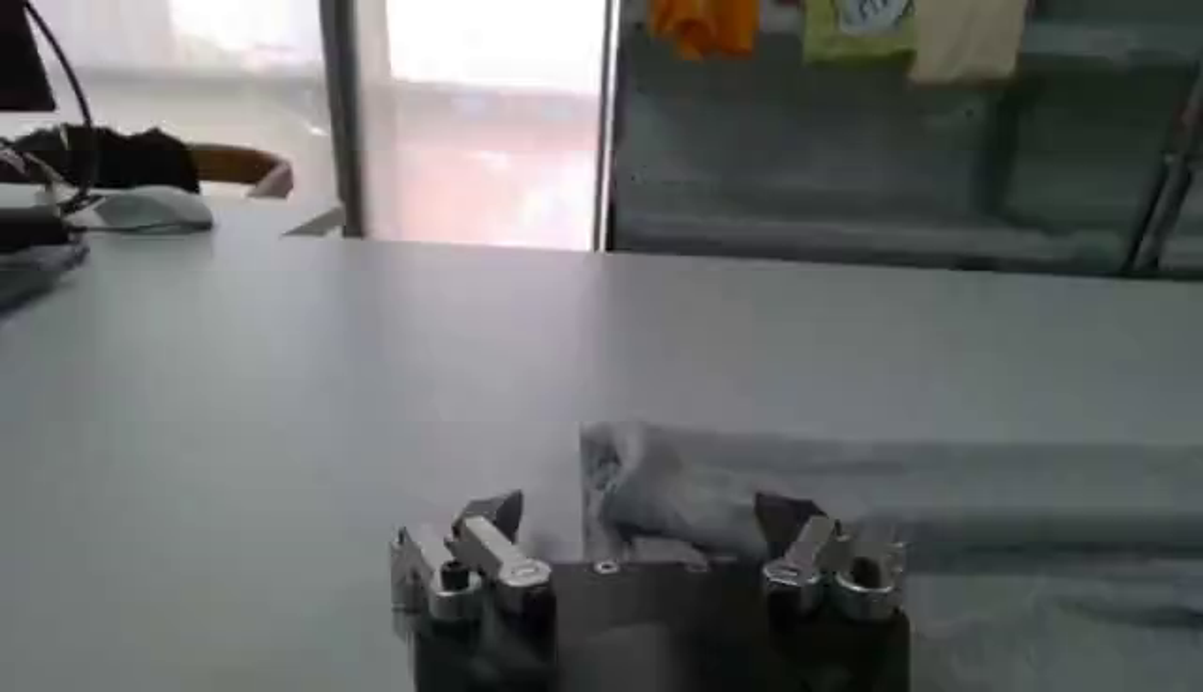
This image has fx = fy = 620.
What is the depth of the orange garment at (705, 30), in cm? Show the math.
True size ≈ 17.3 cm
Edge pixels: (651, 30), (756, 30)
Apparent size = 756 − 651 = 105 px
Depth = focal length × true size ÷ apparent size = 620 × 17.3 ÷ 105 = 102.2 cm
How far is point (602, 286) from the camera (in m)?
0.530
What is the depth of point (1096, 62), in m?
1.142
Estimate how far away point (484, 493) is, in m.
0.267
